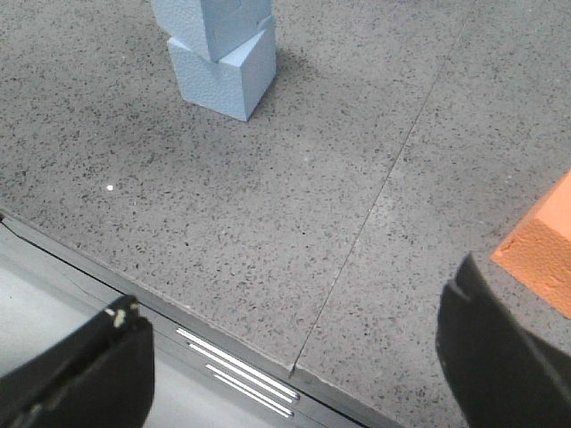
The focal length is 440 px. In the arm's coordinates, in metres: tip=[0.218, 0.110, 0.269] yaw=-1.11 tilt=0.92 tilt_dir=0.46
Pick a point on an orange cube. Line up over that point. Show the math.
Orange cube: pixel (533, 253)
Going straight down, the gripper lands at: (295, 408)
Error right in the picture ≈ 0.146 m
Error up in the picture ≈ 0.080 m
Picture right, in the arm's axes = (cos(yaw), sin(yaw)) = (cos(-1.11), sin(-1.11)) = (0.445, -0.896)
Picture up, in the arm's axes = (-sin(yaw), cos(yaw)) = (0.896, 0.445)
Move = error right * picture right + error up * picture up = 0.146 * (0.445, -0.896) + 0.080 * (0.896, 0.445) = (0.137, -0.095) m
Target = tip + move = (0.218, 0.110) + (0.137, -0.095) = (0.355, 0.015) m
Distance to move = sqrt(0.137^2 + (-0.095)^2) = 0.167 m
Lined up before moving (within 0.02 m)? 0.167 >= 0.02, so no
